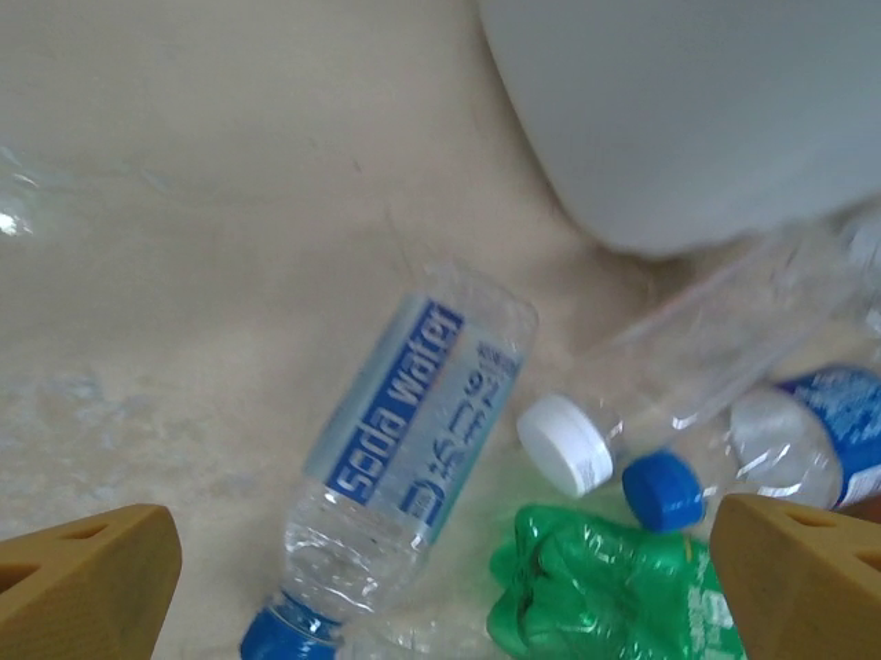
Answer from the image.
Which way should the end effector shift to line up with the green bottle, left or right? Format: JSON
=> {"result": "right"}
lateral offset of the white cap at <565, 443> from the gripper fingers (millimetres)? Format: JSON Use signs: + is right.
=> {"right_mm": 47}
if the hand moves 30 mm straight ahead, does it still fall short of the green bottle
Format: JSON
=> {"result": true}
gripper cam: up or down to line up with the green bottle? Format: JSON
=> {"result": "down"}
